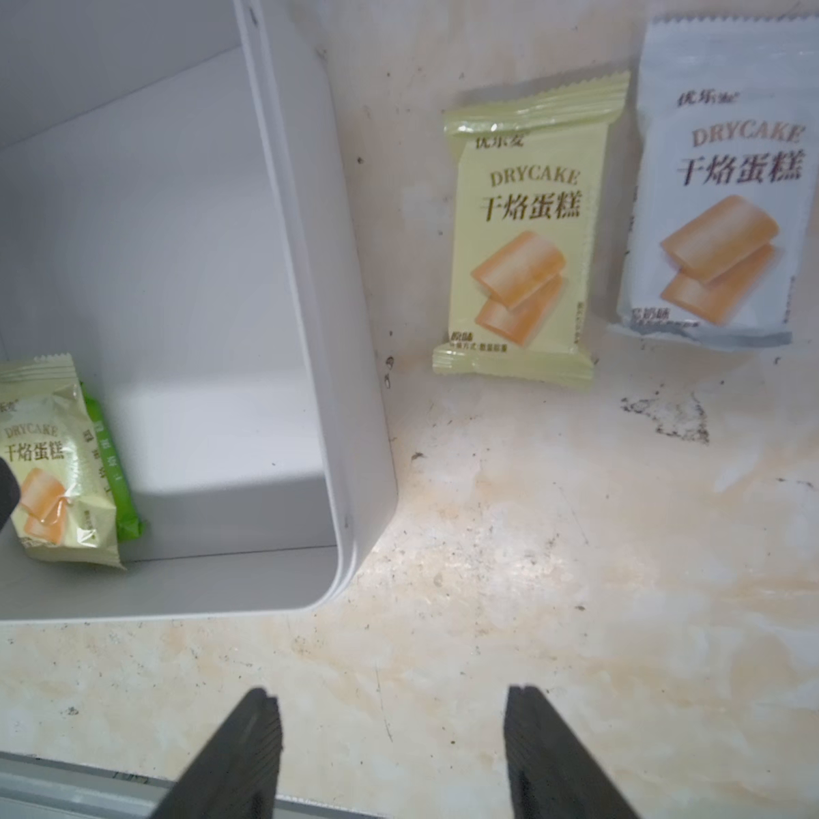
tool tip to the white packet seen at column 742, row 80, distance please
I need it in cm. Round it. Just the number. 17
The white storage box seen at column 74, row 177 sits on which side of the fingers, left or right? left
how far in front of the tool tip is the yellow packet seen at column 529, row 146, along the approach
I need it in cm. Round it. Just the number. 10
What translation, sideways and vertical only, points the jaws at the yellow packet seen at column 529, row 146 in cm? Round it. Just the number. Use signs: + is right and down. [4, -10]
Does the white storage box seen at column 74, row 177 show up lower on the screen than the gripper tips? no
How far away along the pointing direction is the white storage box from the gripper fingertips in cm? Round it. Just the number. 15
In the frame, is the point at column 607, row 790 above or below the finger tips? below
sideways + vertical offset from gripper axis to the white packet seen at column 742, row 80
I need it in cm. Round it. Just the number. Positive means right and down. [10, -11]
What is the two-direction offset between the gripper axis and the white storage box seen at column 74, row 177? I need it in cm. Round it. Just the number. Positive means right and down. [-14, -9]
